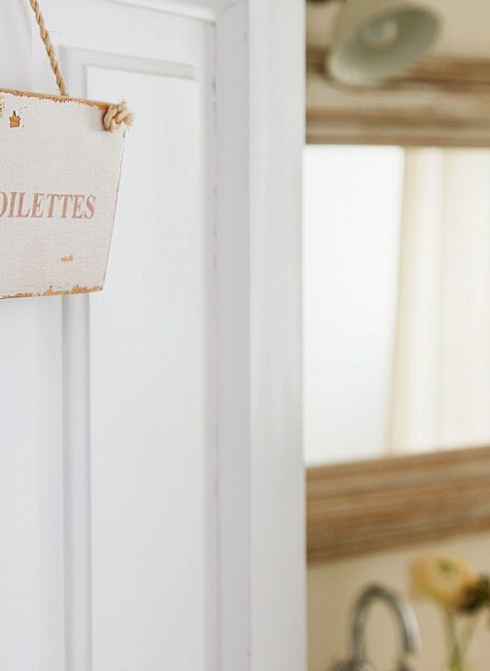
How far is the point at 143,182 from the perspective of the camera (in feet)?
2.49

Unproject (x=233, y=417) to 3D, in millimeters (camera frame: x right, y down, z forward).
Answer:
(-8, 57, 826)

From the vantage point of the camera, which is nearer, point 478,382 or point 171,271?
point 171,271

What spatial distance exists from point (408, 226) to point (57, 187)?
1.20 metres

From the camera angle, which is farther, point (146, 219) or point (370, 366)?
point (370, 366)

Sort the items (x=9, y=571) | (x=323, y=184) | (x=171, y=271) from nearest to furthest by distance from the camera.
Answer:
(x=9, y=571) → (x=171, y=271) → (x=323, y=184)

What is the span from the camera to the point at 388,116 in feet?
5.66

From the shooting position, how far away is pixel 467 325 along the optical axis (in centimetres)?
188

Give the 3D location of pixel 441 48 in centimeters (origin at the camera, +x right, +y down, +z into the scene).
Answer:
(30, -44, 182)

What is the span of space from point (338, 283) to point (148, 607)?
989mm

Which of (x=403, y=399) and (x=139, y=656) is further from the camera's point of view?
(x=403, y=399)

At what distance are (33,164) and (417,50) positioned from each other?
45.3 inches

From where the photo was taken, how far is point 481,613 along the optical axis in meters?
1.87

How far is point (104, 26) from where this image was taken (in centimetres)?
72

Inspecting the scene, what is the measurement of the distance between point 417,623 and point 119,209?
4.20ft

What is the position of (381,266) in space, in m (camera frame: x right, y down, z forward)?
(0.20, -0.10, 1.75)

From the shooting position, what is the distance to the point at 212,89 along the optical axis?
32.2 inches

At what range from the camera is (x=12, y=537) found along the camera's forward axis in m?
0.66

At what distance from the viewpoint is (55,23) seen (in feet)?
2.26

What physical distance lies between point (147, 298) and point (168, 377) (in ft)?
0.18

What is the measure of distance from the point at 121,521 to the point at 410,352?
43.7 inches

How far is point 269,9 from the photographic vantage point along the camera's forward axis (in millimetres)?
841

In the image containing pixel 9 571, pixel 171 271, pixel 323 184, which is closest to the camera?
pixel 9 571
